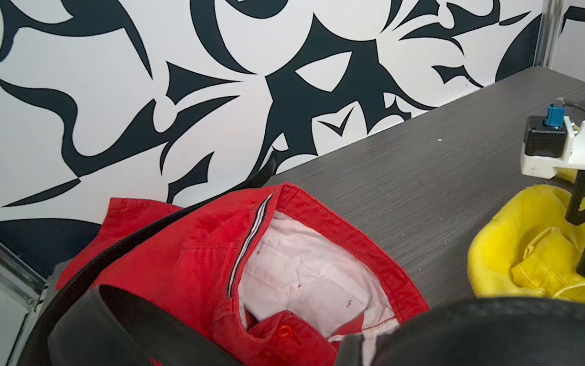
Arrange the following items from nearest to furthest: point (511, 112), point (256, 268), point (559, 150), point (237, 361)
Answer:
point (559, 150) → point (237, 361) → point (256, 268) → point (511, 112)

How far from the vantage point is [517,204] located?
0.342 metres

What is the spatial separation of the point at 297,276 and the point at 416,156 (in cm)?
34.9

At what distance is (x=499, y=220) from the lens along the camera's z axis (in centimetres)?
33.8

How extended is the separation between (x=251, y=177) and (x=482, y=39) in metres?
0.596

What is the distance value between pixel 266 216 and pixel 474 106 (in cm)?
58.2

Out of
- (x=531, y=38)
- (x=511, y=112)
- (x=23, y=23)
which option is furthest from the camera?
(x=531, y=38)

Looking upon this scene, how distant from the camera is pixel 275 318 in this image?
32.6 cm

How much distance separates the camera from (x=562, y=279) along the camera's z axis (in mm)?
289

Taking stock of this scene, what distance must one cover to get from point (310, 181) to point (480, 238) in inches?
13.95

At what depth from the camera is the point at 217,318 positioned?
0.331 metres

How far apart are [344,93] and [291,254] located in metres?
0.374

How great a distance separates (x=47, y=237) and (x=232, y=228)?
42.8 cm

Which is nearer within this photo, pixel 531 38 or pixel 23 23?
pixel 23 23

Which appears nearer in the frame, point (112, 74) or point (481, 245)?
point (481, 245)

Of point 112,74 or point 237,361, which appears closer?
point 237,361

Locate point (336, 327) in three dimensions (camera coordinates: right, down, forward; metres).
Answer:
(0.051, 0.150, 0.358)

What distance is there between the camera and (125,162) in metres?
0.615

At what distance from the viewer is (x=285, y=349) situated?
31.9 cm

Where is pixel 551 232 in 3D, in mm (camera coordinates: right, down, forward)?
(300, 55, 319)

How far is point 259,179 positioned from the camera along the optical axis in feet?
2.146

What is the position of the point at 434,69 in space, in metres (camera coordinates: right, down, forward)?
(0.321, -0.242, 0.669)

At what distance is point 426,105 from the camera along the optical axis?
0.707m
